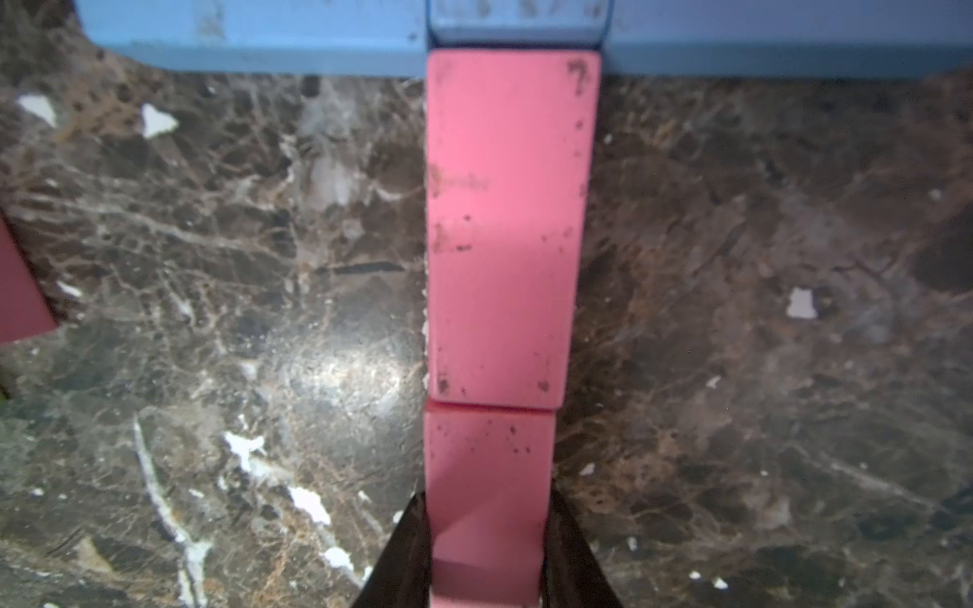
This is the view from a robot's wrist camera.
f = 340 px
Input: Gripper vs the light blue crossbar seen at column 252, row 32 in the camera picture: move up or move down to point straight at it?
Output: Shift up.
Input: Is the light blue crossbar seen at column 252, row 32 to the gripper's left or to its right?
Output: Left, as far as I can tell.
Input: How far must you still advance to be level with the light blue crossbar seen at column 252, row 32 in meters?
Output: Approx. 0.007 m.
